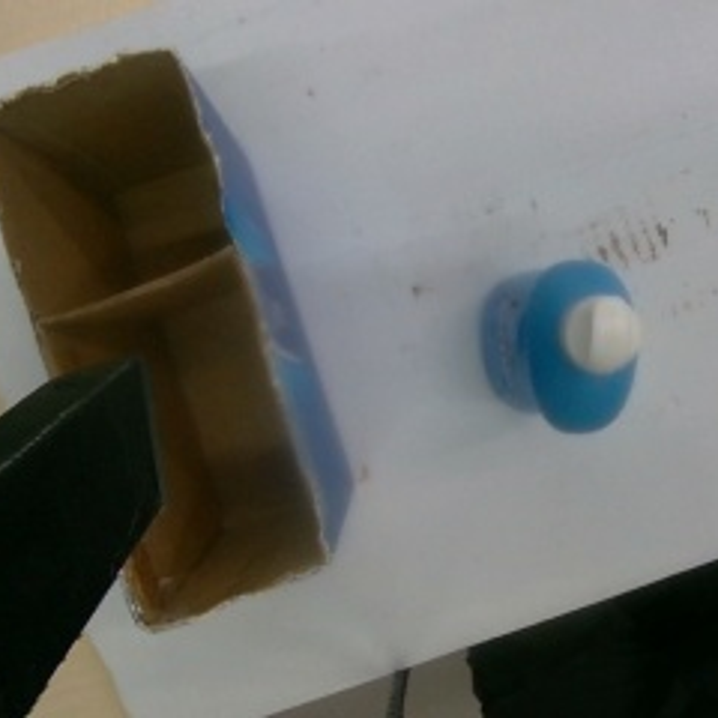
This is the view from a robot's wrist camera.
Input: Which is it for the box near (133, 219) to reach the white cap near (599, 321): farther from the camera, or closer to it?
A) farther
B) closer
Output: B
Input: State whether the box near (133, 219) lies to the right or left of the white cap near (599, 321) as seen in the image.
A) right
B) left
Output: B
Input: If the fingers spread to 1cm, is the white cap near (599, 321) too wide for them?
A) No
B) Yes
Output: B
